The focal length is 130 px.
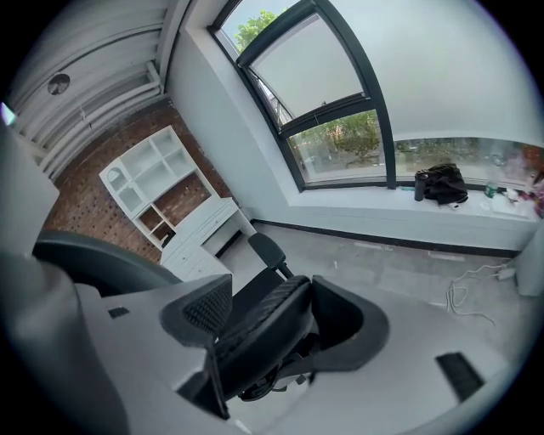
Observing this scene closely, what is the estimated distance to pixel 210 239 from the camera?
1834mm

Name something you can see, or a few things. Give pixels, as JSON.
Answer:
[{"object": "backrest", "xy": [263, 327]}]

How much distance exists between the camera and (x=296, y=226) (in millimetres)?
1568

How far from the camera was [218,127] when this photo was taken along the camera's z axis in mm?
1131

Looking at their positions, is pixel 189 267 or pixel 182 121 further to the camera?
pixel 182 121

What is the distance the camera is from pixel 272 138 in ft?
3.753

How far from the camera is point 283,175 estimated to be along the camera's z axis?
1.280 meters

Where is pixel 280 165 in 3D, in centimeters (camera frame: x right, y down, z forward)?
(6.9, -51.3, 123.9)

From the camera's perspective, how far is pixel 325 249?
46.74 inches

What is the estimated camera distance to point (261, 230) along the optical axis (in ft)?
6.508

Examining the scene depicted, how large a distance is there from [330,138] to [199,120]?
1.491 metres

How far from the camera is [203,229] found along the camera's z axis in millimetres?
1219

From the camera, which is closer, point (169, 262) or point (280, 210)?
point (169, 262)

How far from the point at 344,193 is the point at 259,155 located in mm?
846

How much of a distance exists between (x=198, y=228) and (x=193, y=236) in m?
0.092

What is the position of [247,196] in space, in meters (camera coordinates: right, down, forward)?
(-0.364, -0.283, 1.816)

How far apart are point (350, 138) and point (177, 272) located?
2015mm

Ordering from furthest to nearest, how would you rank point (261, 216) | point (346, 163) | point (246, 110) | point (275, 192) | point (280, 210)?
point (261, 216) > point (280, 210) > point (275, 192) > point (346, 163) > point (246, 110)
